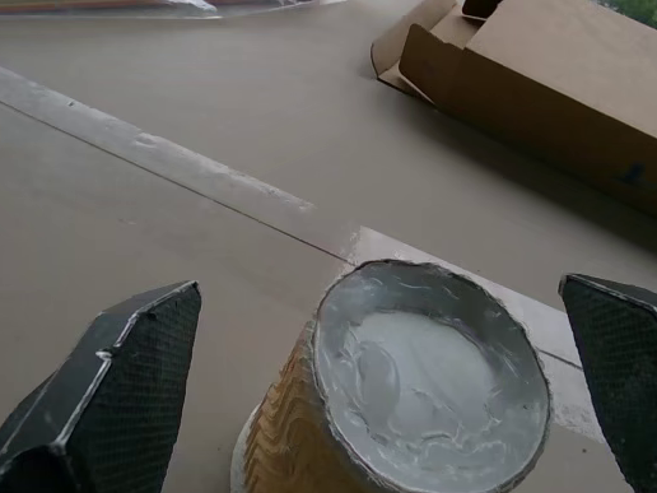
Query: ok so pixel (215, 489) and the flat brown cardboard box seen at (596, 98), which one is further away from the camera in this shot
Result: flat brown cardboard box seen at (596, 98)
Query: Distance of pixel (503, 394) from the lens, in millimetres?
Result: 100
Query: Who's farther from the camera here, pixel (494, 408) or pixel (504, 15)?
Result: pixel (504, 15)
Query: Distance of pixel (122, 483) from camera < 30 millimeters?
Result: No
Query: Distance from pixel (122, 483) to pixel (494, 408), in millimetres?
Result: 67
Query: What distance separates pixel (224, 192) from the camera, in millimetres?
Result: 215
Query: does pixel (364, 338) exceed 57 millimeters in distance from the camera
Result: Yes
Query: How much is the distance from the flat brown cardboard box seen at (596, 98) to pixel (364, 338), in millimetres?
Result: 236
